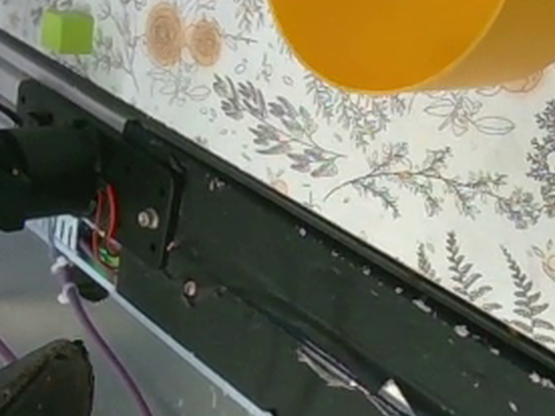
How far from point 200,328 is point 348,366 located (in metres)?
0.126

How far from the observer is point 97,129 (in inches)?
23.95

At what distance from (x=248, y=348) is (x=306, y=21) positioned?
311mm

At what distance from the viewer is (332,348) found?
1.579 feet

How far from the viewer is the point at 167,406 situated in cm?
60.2

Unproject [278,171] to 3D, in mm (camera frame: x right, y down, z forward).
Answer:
(1, -20, 496)

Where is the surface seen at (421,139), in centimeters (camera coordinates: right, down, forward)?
(7.0, -3.3, 42.1)

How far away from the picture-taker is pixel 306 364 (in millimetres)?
492

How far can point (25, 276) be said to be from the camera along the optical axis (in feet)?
2.404

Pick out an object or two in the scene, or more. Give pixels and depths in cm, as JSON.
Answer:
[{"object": "small green block", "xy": [67, 31], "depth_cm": 60.3}]

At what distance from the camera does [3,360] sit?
2.558 feet

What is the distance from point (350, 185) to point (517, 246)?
0.103 m

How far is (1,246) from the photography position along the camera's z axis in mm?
758

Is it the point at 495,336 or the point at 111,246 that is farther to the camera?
the point at 111,246

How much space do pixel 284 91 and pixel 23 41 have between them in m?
0.292

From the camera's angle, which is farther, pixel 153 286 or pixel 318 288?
pixel 153 286

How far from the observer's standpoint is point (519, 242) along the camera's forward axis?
0.388 m

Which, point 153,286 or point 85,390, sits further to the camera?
point 153,286
